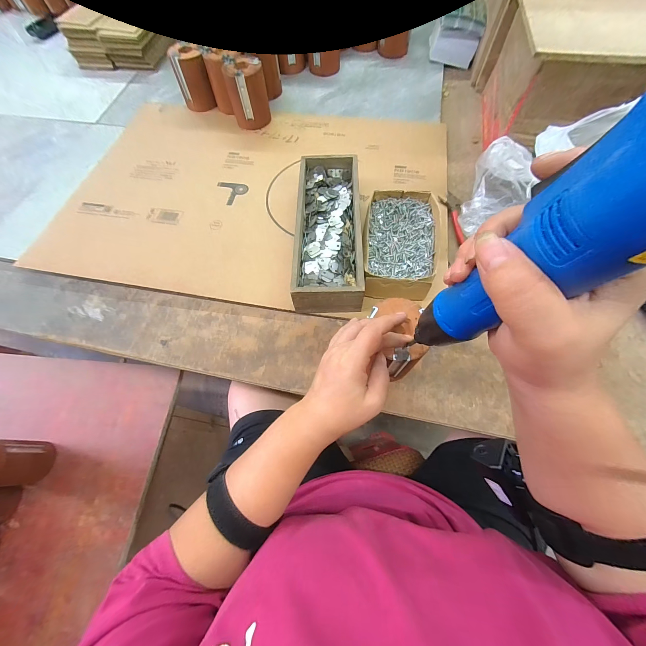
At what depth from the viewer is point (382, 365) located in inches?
10.30

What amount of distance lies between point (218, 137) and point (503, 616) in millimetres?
802

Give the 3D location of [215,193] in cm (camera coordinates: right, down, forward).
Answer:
(-20.8, -25.2, 53.5)

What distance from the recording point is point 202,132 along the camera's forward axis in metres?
0.62

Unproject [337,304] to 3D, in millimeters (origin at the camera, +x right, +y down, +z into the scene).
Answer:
(21, -26, 395)

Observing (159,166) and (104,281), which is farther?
(159,166)

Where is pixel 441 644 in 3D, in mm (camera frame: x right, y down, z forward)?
(59, 160, 137)

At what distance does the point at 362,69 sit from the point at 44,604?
4.260ft

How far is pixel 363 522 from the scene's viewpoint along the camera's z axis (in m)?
0.23

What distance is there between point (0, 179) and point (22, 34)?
72.3 centimetres

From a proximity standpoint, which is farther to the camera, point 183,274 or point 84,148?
point 84,148

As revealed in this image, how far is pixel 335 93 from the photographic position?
66.4 cm

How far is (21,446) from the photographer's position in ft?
1.70

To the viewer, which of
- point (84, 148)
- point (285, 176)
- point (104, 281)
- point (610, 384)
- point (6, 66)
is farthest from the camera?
point (6, 66)

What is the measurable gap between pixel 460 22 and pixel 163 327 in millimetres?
912

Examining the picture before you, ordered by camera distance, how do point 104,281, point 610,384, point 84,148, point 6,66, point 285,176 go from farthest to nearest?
1. point 6,66
2. point 84,148
3. point 285,176
4. point 104,281
5. point 610,384

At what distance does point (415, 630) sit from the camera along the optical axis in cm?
14.3

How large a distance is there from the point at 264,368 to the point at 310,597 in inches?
10.63

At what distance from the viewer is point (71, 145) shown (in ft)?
2.03

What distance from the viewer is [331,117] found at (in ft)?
2.06

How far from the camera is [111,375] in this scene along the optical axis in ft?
2.09

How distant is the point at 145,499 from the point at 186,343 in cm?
37.5

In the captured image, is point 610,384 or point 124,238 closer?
point 610,384
